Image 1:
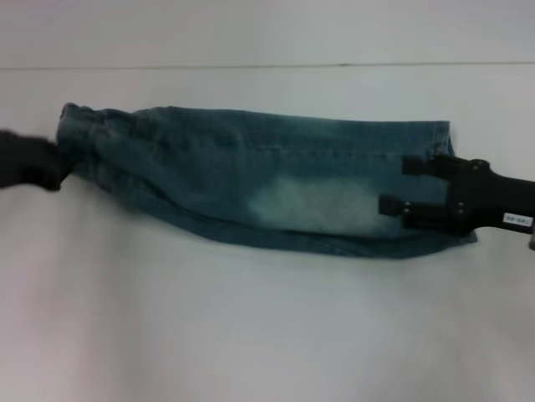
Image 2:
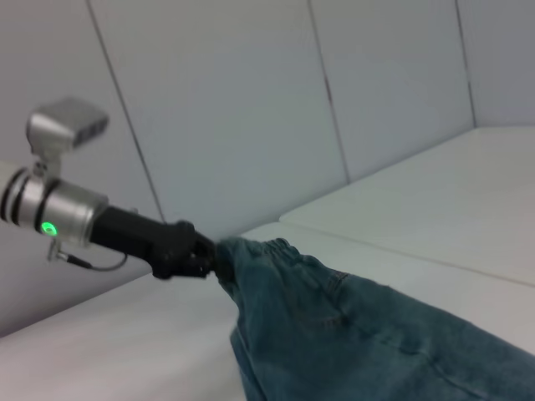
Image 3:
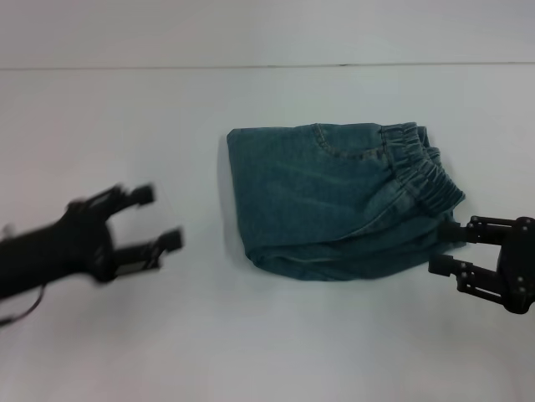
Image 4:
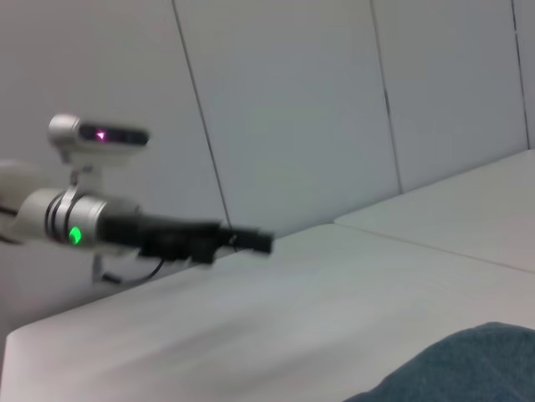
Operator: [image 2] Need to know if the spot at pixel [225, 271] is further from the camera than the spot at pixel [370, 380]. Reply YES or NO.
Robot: YES
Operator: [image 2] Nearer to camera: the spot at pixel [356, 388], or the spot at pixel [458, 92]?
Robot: spot at pixel [356, 388]
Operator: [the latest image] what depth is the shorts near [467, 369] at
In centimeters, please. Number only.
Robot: 41.1
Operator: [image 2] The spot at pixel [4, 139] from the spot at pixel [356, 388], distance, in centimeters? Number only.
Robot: 56.2
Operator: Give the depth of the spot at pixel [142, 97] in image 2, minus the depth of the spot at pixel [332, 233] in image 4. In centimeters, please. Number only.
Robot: -13.5
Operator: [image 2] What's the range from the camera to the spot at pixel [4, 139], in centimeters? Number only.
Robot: 68.7
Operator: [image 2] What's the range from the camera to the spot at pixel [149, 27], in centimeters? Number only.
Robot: 75.1
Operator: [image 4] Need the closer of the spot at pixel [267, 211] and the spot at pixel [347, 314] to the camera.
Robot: spot at pixel [347, 314]
